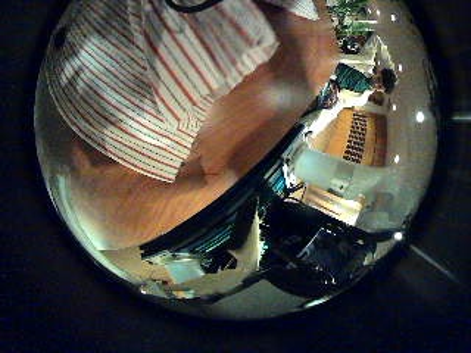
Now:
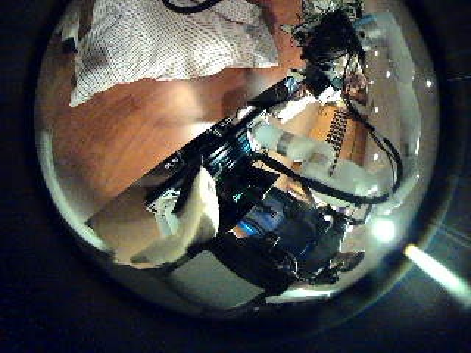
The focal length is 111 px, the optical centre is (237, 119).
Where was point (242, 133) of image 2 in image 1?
[275, 169]
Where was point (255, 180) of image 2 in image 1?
[290, 225]
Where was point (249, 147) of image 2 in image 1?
[283, 184]
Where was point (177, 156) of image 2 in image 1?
hidden
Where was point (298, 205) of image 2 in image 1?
[331, 233]
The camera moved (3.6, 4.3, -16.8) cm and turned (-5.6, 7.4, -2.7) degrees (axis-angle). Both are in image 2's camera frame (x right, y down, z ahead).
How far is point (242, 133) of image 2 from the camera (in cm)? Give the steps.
Same point in image 1: (275, 169)
Lens distortion: too large to triangulate
Depth ≈ 43.2 cm
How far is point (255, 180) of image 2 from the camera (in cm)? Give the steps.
Same point in image 1: (290, 225)
Lens distortion: too large to triangulate
Depth ≈ 45.4 cm
